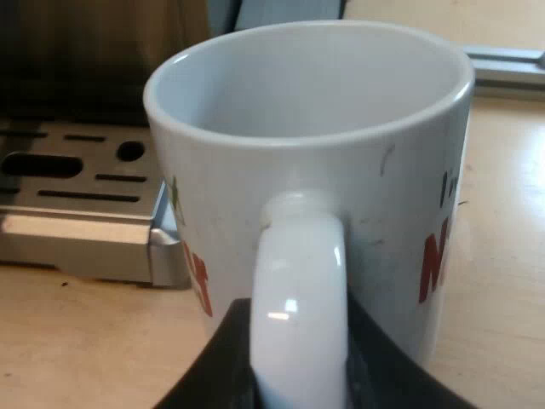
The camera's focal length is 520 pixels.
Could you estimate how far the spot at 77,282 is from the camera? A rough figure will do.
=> 14 inches
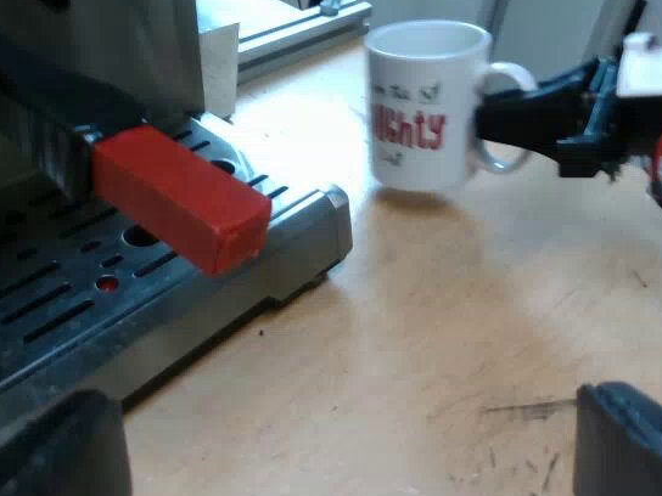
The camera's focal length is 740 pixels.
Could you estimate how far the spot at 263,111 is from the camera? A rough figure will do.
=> 24 inches
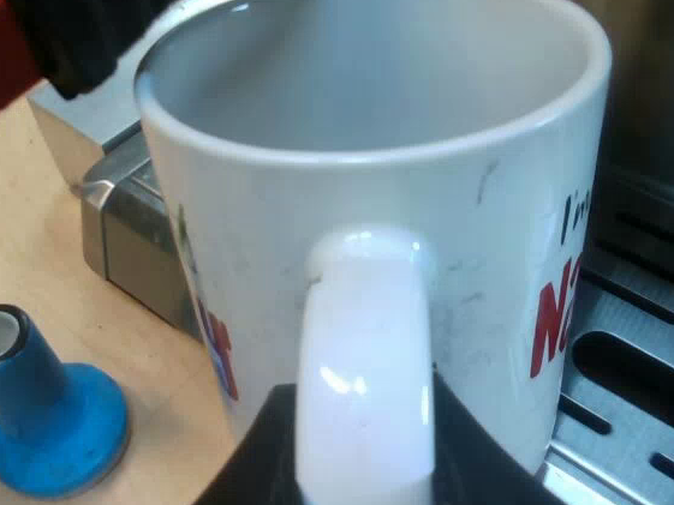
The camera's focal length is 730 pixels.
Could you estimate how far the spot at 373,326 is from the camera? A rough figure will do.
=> 4 inches
